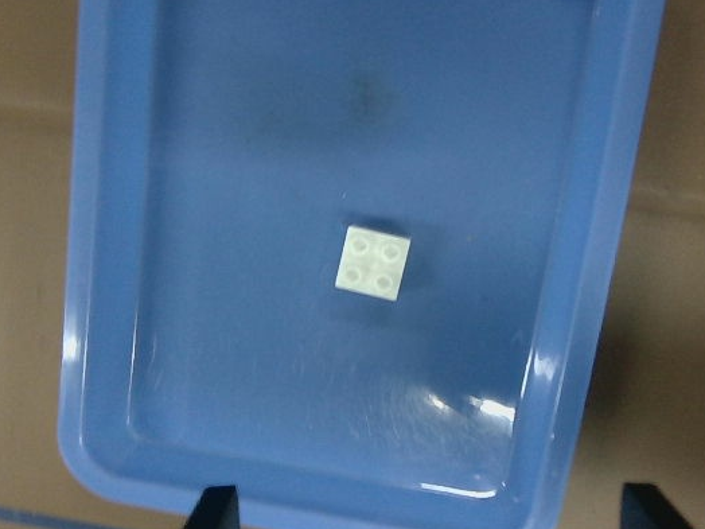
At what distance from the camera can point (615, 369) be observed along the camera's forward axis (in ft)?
1.087

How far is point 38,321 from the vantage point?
1.208ft

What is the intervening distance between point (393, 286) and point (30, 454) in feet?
0.806

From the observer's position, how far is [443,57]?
0.316 meters

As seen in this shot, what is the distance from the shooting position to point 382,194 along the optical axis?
331 millimetres

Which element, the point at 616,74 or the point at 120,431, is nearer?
the point at 616,74

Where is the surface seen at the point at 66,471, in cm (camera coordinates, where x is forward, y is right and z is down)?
(38.2, -17.1, 12.4)

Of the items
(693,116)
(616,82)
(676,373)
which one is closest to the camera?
(616,82)

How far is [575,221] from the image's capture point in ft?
1.009

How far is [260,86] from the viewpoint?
1.084 feet

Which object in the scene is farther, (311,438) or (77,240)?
(311,438)

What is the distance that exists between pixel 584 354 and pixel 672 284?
0.225 feet

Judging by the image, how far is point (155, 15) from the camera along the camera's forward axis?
32.6 cm

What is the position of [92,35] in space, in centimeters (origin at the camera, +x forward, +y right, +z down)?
(30.5, -12.4, -10.9)

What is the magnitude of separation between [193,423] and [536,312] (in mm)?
204

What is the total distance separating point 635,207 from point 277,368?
8.32 inches

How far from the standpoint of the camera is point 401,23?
1.037ft

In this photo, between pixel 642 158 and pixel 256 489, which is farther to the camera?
pixel 256 489

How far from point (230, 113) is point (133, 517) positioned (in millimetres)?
246

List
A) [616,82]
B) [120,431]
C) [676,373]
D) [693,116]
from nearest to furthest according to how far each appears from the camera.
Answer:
[616,82] → [693,116] → [676,373] → [120,431]

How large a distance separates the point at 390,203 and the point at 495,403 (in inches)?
4.89

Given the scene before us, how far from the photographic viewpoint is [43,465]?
383mm

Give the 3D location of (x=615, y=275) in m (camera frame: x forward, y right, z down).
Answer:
(0.323, 0.139, 0.006)
